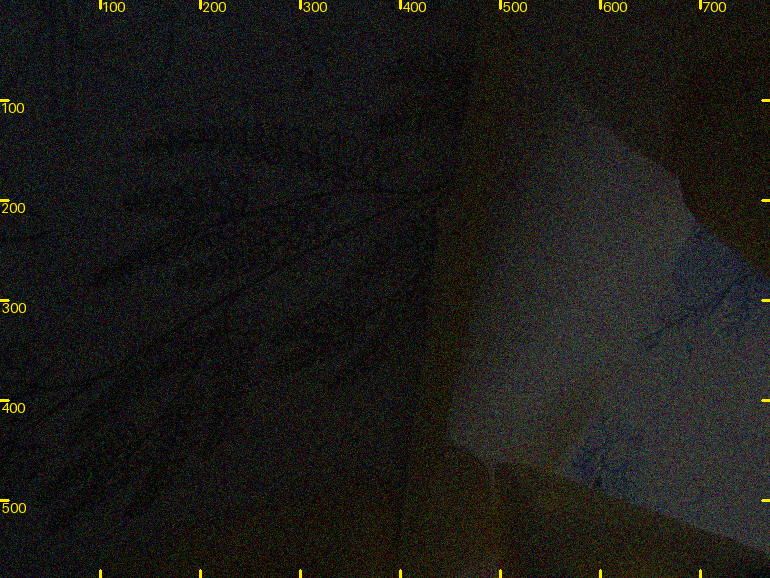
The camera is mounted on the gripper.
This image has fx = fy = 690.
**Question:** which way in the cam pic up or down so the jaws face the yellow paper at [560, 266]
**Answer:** Up

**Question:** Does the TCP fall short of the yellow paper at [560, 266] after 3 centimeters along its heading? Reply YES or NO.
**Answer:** NO

